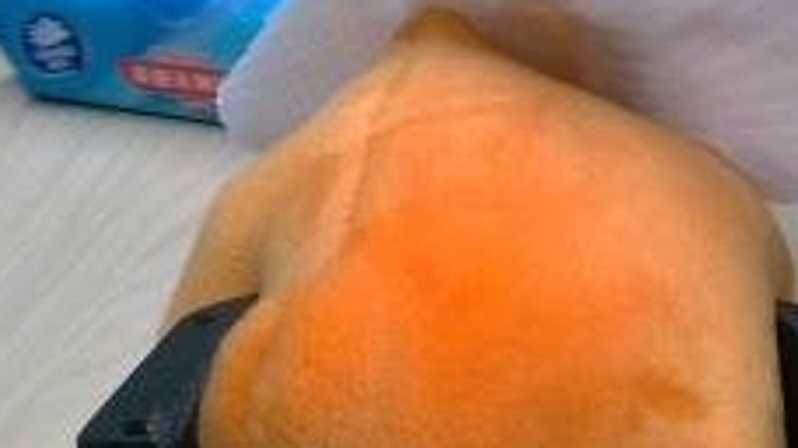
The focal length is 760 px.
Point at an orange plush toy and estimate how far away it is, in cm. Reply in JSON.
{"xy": [505, 386], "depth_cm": 7.0}
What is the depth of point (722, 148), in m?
0.097
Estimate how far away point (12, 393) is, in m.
0.230
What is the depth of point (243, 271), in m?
0.096
